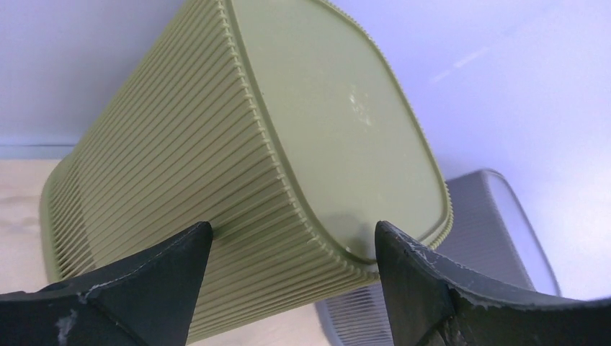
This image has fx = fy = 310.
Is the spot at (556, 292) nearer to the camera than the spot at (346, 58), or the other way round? The spot at (346, 58) is the nearer one.
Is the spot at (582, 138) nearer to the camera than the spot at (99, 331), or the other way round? The spot at (99, 331) is the nearer one.
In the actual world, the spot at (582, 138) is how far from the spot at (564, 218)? Straight line: 5.2 inches.
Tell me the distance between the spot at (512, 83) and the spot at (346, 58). 17.7 inches
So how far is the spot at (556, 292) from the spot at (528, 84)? Approximately 12.9 inches.
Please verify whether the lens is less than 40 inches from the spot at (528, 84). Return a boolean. true
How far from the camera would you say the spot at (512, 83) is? 20.8 inches.
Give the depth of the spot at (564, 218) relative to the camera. Approximately 19.8 inches.
